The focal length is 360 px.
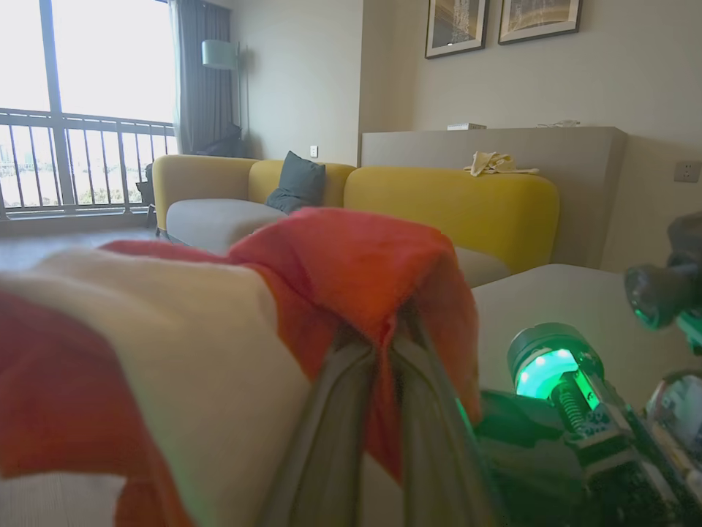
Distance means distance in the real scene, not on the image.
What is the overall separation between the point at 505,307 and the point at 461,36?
1.876 m

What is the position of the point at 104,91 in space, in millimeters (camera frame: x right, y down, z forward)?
(-1960, -1371, 2959)

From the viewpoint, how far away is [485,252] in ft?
4.484

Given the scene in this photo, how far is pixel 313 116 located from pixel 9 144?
2.196 m

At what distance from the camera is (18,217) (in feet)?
9.223

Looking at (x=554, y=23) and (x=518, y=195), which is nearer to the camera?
(x=518, y=195)

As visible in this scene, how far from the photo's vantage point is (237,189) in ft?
8.968

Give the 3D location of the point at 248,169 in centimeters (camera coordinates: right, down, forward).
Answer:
(-75.3, -69.8, 273.7)

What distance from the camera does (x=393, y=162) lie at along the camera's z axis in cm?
206.9

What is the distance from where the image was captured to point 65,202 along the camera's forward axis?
2984 mm

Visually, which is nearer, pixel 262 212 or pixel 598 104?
pixel 598 104

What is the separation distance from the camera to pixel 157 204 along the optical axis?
266.3 centimetres

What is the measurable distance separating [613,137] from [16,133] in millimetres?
3750

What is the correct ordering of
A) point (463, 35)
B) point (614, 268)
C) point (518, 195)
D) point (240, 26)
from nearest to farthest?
point (518, 195)
point (614, 268)
point (463, 35)
point (240, 26)

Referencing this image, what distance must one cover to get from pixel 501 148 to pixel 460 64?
0.788m

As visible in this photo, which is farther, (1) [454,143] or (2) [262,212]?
(2) [262,212]

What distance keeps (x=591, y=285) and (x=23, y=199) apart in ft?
12.099

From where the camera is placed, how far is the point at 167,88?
3.214m

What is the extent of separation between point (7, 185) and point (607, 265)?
3894 mm

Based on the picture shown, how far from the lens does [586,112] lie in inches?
60.25

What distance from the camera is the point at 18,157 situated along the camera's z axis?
9.021 ft

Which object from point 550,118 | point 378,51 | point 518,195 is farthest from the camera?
point 378,51

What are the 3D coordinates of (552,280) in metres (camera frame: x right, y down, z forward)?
(0.584, 0.051, 0.988)
